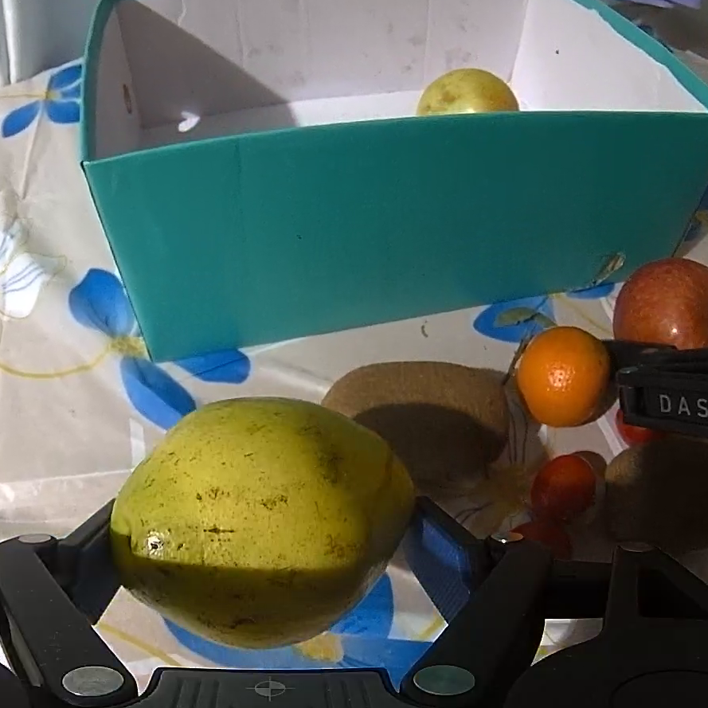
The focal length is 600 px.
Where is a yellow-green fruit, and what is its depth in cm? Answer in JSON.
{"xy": [255, 526], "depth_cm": 10.8}
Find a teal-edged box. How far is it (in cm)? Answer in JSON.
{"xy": [272, 189], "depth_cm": 19.7}
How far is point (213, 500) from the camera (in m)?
0.111
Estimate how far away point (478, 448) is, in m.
0.205
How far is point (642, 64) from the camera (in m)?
0.251
